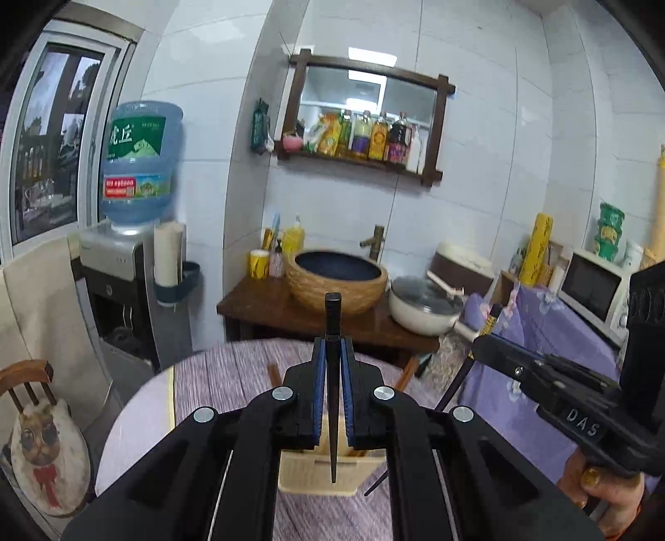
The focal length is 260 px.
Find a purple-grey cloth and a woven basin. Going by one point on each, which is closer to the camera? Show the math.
Purple-grey cloth: pixel (539, 322), depth ≈ 81.7 cm
Woven basin: pixel (358, 271), depth ≈ 107.1 cm
Depths: 81.7 < 107.1
Answer: purple-grey cloth
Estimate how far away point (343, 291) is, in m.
0.805
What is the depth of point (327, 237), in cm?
118.3
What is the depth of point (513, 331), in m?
0.816
